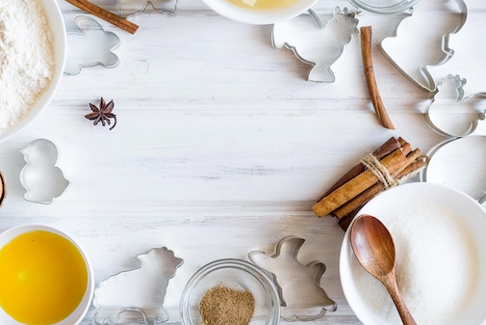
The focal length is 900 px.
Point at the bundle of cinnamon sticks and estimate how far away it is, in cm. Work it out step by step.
Position in the image: (370, 179)
Opposite edges: (319, 216), (418, 148)
Span in the image = √((418 − 319)² + (216 − 148)²) = 120 px
Real span ≈ 8.7 cm
Depth = focal length × real span ÷ span in the image = 900 × 8.7 ÷ 120 = 65.2 cm
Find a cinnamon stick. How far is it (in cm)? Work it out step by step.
Position in the image: (372, 78)
Opposite edges: (361, 27), (384, 126)
Span in the image = √((384 − 361)² + (126 − 27)²) = 102 px
Real span ≈ 7.5 cm
Depth = focal length × real span ÷ span in the image = 900 × 7.5 ÷ 102 = 66.2 cm
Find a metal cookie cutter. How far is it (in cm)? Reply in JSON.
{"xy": [425, 37], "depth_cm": 66.8}
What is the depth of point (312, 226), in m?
0.67
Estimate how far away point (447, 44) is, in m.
0.66
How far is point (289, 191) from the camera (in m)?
0.67
